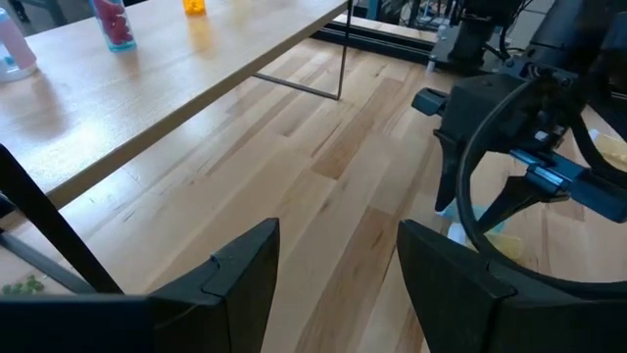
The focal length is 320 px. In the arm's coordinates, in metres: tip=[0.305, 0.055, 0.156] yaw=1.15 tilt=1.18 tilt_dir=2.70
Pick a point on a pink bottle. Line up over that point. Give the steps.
Pink bottle: at (18, 60)
Going straight down, the gripper lands: below the image
Gap right in the image ≈ -0.218 m
Gap up in the image ≈ 0.149 m
Image right, in the arm's axes = (cos(yaw), sin(yaw)) = (cos(1.15), sin(1.15)) = (0.408, 0.913)
Image up, in the arm's axes = (-sin(yaw), cos(yaw)) = (-0.913, 0.408)
Move = gap right · image right + gap up · image up = -0.218 · (0.408, 0.913) + 0.149 · (-0.913, 0.408) = (-0.225, -0.138) m
New position = tip + move = (0.305, 0.055) + (-0.225, -0.138) = (0.080, -0.083) m
Length of the move = √((-0.225)² + (-0.138)²) = 0.264 m
Lined up before the move (within 0.02 m)? 0.264 ≥ 0.02, so no
